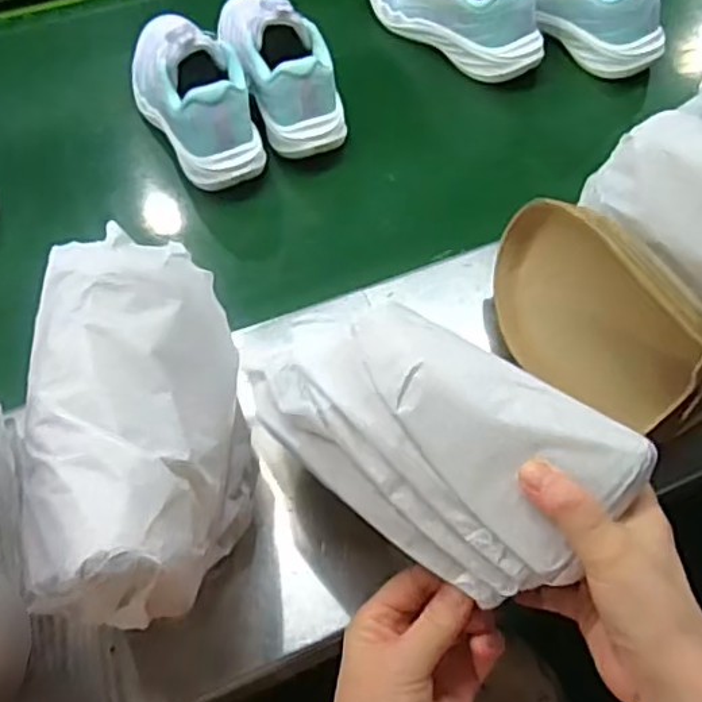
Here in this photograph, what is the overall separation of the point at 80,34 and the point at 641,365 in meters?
0.71

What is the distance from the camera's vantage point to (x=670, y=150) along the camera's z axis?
20.24 inches

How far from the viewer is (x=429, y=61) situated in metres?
0.81

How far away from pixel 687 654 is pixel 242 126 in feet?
1.75

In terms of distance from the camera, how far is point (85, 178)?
0.70 meters

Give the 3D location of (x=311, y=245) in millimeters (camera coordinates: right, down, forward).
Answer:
(-35, -95, 675)

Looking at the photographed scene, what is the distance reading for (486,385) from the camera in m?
0.39

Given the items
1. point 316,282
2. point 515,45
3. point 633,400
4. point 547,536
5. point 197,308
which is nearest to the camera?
point 547,536

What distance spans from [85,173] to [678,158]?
516mm

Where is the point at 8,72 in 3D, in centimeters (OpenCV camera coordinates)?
(-36.5, -29.9, 80.9)

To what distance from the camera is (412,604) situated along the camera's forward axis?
402 mm

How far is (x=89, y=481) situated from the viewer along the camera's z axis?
1.069ft

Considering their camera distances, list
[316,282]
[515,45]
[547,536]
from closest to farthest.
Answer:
[547,536], [316,282], [515,45]

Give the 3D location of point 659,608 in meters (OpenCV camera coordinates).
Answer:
(0.136, 0.113, 0.333)

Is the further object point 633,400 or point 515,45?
point 515,45

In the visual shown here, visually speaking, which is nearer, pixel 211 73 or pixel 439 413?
pixel 439 413

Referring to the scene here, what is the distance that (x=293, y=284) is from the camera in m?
0.65

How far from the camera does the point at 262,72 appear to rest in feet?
2.21

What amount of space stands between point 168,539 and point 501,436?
167mm

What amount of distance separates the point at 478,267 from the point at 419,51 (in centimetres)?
33.7

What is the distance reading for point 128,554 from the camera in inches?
12.11

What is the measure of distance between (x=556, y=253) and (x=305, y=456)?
25.1 centimetres
